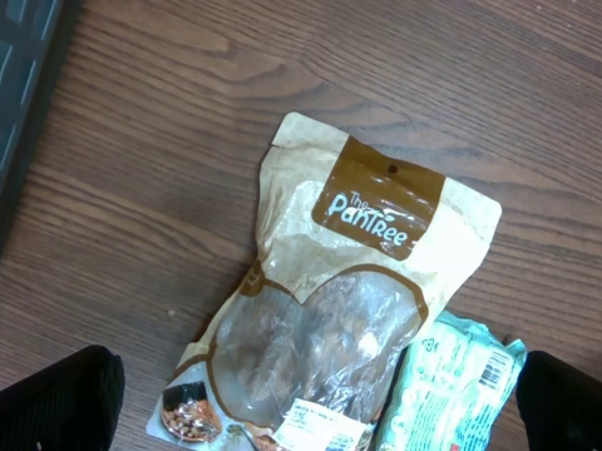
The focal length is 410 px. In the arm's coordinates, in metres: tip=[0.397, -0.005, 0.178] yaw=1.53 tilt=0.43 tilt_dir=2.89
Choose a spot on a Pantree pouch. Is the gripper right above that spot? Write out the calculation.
Pantree pouch: at (376, 229)
Spot straight below the gripper: (289, 274)
Error right in the image ≈ 0.053 m
Error up in the image ≈ 0.026 m
Image right, in the arm's axes = (cos(yaw), sin(yaw)) = (cos(1.53), sin(1.53)) = (0.041, 0.999)
Image up, in the arm's axes = (-sin(yaw), cos(yaw)) = (-0.999, 0.041)
Move = error right * image right + error up * image up = 0.053 * (0.041, 0.999) + 0.026 * (-0.999, 0.041) = (-0.024, 0.054) m
Goal = tip + move = (0.397, -0.005) + (-0.024, 0.054) = (0.373, 0.049) m
Distance to move = sqrt((-0.024)^2 + 0.054^2) = 0.059 m
Lined up (within 0.02 m)? 0.059 >= 0.02, so no
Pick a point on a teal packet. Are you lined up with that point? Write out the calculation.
Teal packet: at (459, 371)
Spot straight below the gripper: (289, 274)
Error right in the image ≈ 0.114 m
Error up in the image ≈ -0.068 m
Image right, in the arm's axes = (cos(yaw), sin(yaw)) = (cos(1.53), sin(1.53)) = (0.041, 0.999)
Image up, in the arm's axes = (-sin(yaw), cos(yaw)) = (-0.999, 0.041)
Move = error right * image right + error up * image up = 0.114 * (0.041, 0.999) + (-0.068) * (-0.999, 0.041) = (0.073, 0.111) m
Goal = tip + move = (0.397, -0.005) + (0.073, 0.111) = (0.470, 0.106) m
Distance to move = sqrt(0.073^2 + 0.111^2) = 0.133 m
Lined up (within 0.02 m)? 0.133 >= 0.02, so no
